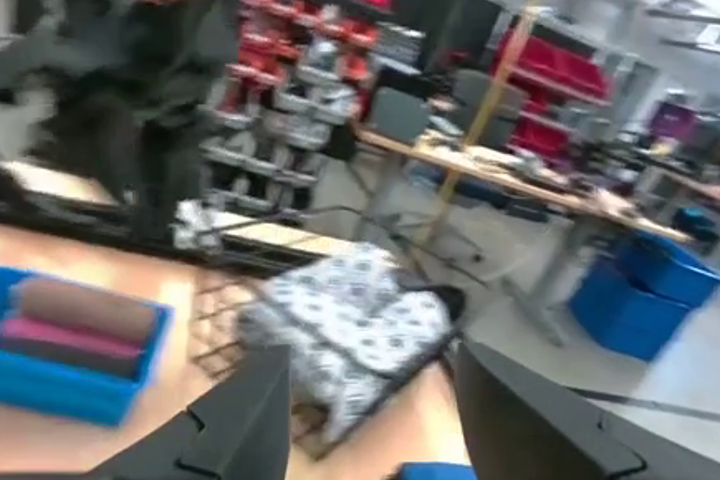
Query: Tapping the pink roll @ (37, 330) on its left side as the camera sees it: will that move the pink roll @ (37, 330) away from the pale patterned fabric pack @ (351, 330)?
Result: no
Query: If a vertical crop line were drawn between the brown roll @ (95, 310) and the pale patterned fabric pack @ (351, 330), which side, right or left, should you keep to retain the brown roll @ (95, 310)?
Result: left
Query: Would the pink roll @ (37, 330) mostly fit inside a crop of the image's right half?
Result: no
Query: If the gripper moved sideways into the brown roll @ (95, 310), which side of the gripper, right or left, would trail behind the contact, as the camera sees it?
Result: right
